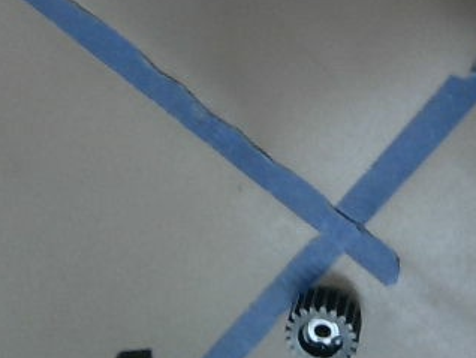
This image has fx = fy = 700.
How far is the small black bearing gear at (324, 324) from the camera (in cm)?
22.4
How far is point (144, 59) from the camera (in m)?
0.219
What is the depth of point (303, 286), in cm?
22.9
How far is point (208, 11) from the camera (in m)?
0.211
